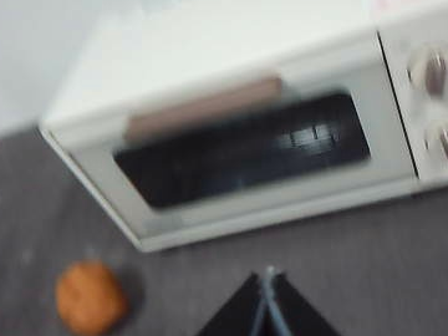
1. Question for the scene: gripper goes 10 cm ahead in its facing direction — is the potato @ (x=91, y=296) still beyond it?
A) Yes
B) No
A
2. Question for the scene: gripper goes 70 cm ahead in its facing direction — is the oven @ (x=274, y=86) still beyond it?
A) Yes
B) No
B
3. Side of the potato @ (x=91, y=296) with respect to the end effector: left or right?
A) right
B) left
B
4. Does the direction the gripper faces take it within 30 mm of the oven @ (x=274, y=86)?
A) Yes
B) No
A
